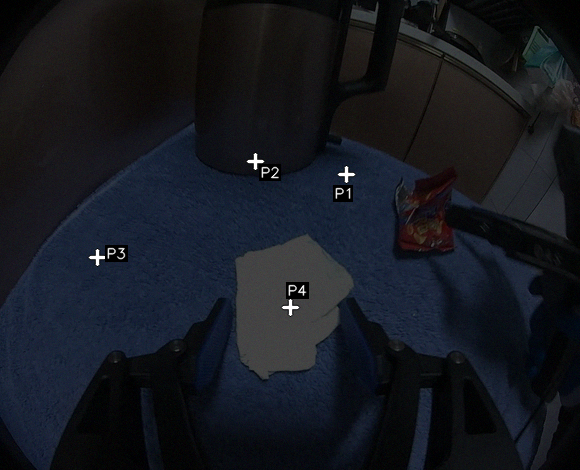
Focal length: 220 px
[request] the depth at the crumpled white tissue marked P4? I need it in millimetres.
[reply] 117
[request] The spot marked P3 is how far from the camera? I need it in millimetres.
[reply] 126
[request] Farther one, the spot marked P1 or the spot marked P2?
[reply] spot marked P1
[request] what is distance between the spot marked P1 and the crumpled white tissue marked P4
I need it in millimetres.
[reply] 168
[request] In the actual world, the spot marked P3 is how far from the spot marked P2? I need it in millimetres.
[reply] 163
